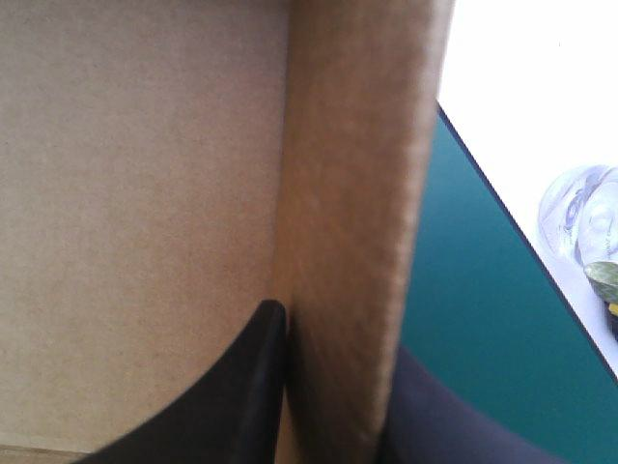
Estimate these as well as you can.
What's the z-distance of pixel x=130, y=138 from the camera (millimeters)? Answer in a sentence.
From the viewpoint of this photo, pixel x=130, y=138 is 158 millimeters away.
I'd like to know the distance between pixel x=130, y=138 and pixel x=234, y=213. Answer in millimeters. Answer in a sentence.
The vector from pixel x=130, y=138 to pixel x=234, y=213 has a length of 42 millimeters.
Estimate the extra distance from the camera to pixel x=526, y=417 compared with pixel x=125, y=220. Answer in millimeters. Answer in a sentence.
Along the optical axis, pixel x=526, y=417 is offset behind pixel x=125, y=220 by 86 millimeters.
